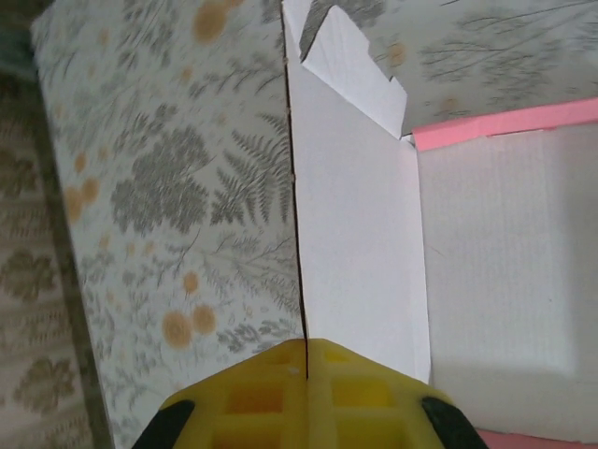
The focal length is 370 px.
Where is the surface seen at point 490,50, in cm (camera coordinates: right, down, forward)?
(12.4, -11.5, 23.7)

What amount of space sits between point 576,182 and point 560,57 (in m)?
0.077

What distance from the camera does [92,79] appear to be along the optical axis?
0.426m

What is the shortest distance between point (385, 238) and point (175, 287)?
9.88 inches

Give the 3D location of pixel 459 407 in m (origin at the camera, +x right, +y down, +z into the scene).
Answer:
(0.110, 0.128, 0.253)

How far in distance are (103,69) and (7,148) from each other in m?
0.204

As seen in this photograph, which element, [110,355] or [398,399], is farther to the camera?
[110,355]

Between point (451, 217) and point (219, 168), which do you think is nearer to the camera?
point (451, 217)

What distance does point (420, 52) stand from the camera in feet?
0.846

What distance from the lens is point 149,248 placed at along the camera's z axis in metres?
0.391

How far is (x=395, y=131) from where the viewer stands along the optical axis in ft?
0.758

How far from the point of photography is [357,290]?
0.175 m

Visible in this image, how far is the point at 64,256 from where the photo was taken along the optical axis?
51.6 centimetres

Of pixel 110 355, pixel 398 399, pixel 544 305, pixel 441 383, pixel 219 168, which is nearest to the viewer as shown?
pixel 398 399

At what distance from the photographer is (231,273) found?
1.118 ft

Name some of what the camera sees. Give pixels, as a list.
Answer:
- box (361,233)

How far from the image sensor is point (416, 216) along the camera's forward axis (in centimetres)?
25.2

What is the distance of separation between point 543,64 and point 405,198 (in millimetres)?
118
